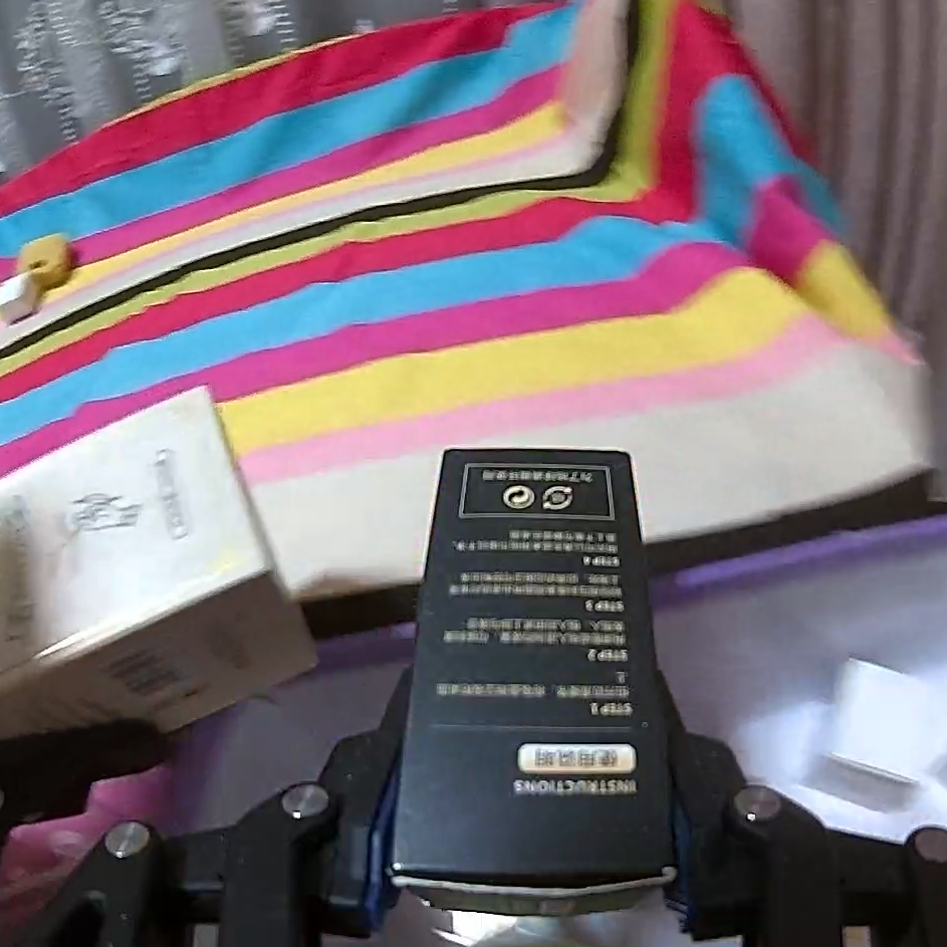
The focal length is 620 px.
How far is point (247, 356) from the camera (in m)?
0.301
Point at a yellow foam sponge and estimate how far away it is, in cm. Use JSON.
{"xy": [48, 258], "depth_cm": 47.9}
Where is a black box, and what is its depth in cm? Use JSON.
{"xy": [533, 788], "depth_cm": 8.7}
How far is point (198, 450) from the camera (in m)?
0.122
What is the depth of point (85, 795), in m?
0.106
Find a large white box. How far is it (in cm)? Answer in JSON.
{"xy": [103, 584], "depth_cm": 10.2}
